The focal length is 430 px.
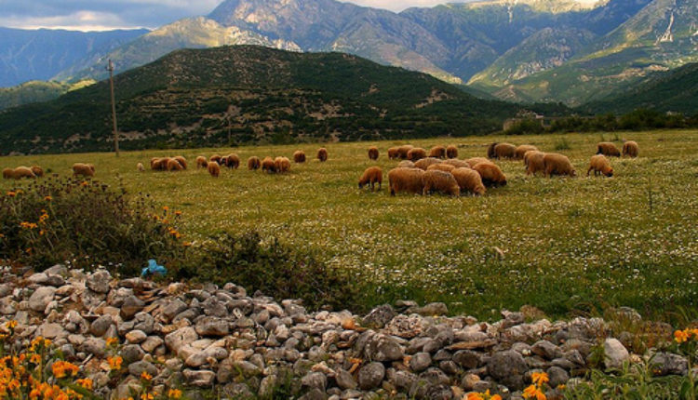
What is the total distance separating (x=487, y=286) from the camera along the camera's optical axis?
29.2 ft

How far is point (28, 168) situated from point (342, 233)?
36.6 metres

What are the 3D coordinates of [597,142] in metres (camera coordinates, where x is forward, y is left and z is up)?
(45.38, -25.88, 5.97)

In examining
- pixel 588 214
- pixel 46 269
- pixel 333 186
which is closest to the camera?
pixel 46 269

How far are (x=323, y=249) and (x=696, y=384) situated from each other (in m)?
8.42

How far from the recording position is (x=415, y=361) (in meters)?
5.75

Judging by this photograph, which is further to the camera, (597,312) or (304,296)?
(304,296)

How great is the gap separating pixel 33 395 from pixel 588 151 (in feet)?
137

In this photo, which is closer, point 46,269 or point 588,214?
point 46,269

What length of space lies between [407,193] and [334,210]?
197 inches

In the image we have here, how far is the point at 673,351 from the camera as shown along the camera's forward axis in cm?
518

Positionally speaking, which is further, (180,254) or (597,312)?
(180,254)

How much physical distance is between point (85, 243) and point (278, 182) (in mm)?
17318

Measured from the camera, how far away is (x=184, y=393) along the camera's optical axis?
18.4 ft

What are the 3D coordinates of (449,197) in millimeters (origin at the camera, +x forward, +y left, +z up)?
(19266, -4432, 103)

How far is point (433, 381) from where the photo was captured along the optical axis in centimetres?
538

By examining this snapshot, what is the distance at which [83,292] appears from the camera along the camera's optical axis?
7836 mm

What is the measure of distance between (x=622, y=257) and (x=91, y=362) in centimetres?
1039

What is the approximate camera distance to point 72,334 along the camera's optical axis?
679 cm

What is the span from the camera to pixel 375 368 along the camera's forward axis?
5660 millimetres

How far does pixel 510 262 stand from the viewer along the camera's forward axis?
9.88 meters

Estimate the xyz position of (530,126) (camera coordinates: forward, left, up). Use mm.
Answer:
(75000, -31217, 12599)

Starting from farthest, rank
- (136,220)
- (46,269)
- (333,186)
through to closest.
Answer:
(333,186) > (136,220) > (46,269)
